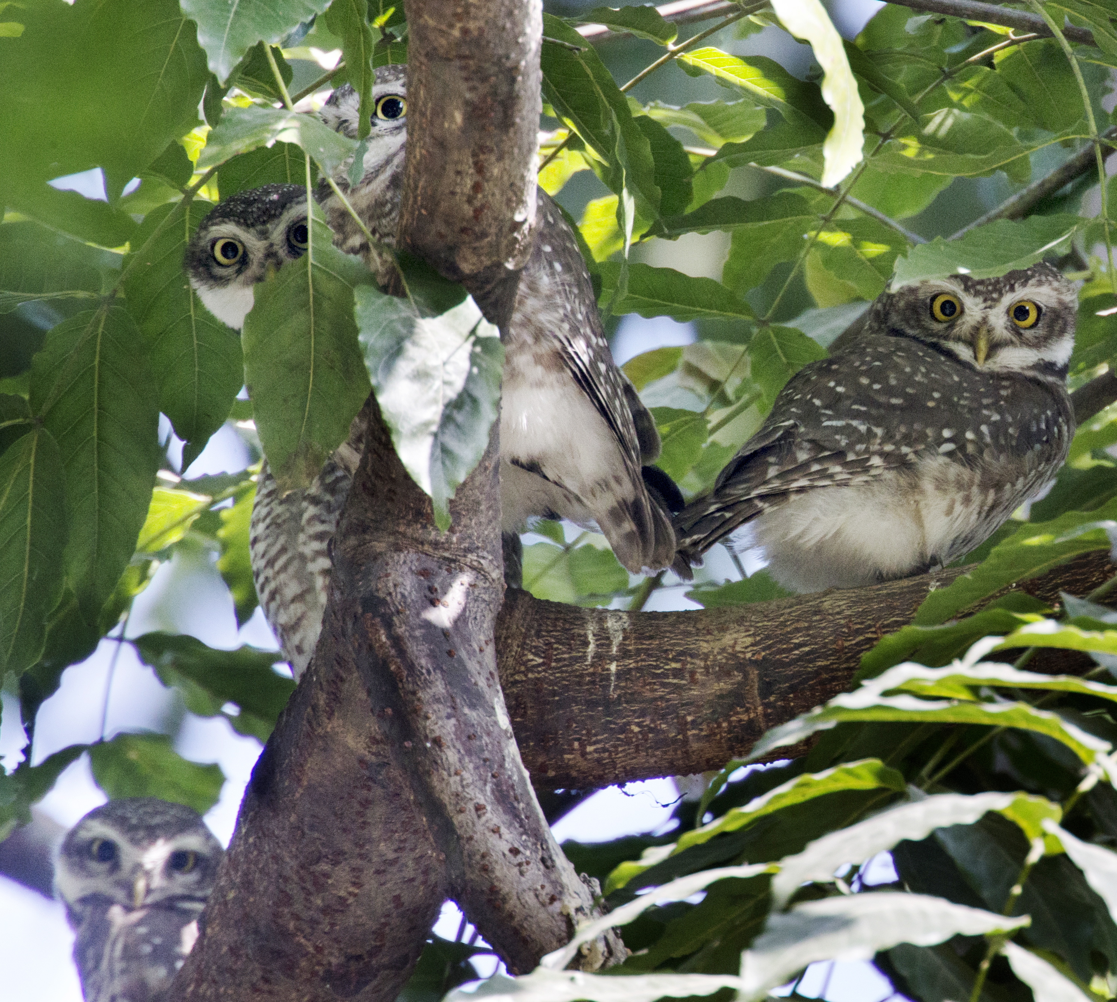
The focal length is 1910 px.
Prompt: If I'm looking through this camera, how far away is the large broad leaf located at (100, 443) (mm)?
Response: 676

Prompt: Need the large broad leaf located at (100, 443)'s length. Measure in mm.
Response: 110

